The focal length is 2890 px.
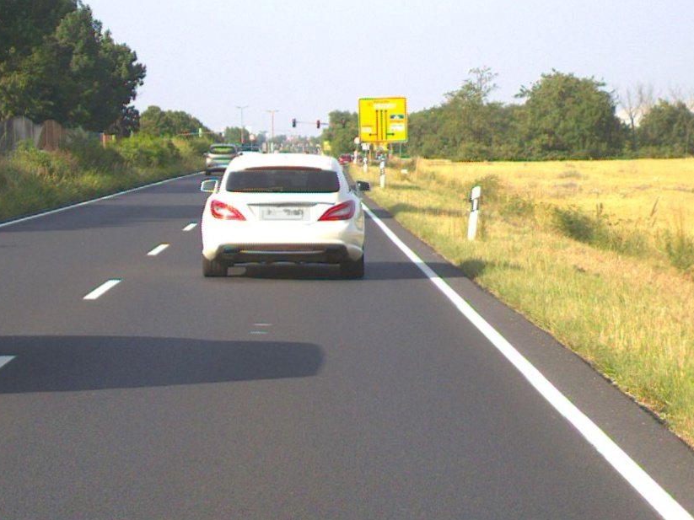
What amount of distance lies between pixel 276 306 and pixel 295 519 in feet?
49.9

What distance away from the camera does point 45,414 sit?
16.5 metres

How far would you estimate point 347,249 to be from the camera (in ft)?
104

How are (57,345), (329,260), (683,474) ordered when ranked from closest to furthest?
(683,474) < (57,345) < (329,260)

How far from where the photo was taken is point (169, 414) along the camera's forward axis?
16.6m

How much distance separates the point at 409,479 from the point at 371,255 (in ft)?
60.0

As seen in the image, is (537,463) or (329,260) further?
(329,260)

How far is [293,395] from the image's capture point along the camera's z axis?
693 inches

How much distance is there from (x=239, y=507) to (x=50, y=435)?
3143 millimetres

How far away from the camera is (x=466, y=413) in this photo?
16.8m

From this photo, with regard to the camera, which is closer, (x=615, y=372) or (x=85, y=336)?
(x=615, y=372)

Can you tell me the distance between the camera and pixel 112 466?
45.4 feet

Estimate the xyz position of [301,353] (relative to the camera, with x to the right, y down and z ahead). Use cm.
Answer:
(-33, 68, 2128)

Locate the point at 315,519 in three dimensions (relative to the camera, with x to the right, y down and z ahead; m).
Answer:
(-0.13, 1.08, 12.07)

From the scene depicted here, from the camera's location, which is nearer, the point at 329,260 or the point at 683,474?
the point at 683,474

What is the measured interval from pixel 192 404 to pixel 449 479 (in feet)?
12.8

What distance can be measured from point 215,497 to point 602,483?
6.02 feet

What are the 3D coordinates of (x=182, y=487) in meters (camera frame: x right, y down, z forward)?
(-0.74, 1.02, 13.09)

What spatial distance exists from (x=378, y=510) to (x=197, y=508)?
79 cm

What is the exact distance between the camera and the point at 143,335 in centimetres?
2323

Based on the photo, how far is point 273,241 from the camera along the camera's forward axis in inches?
1242

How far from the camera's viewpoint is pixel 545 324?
24705mm

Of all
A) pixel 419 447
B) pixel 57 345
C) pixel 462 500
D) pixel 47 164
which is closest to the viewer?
pixel 462 500
